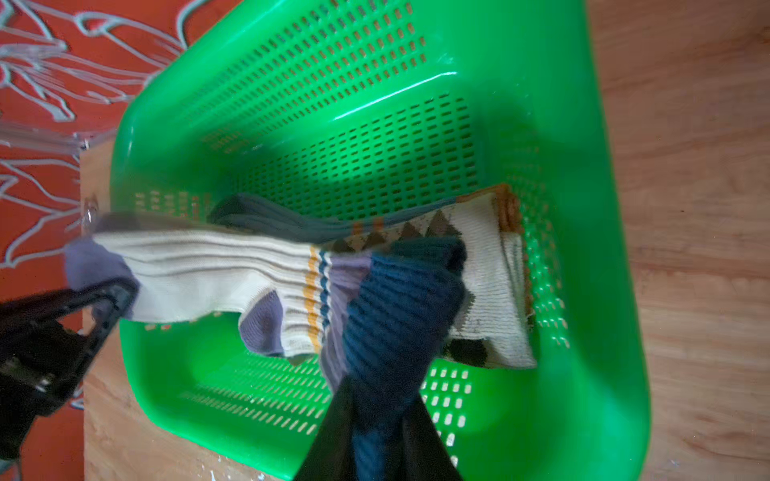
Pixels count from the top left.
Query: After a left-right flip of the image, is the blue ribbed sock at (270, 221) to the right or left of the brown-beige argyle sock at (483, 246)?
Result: Right.
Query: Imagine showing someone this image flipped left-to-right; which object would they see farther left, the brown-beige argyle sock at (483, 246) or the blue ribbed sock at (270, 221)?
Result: The brown-beige argyle sock.
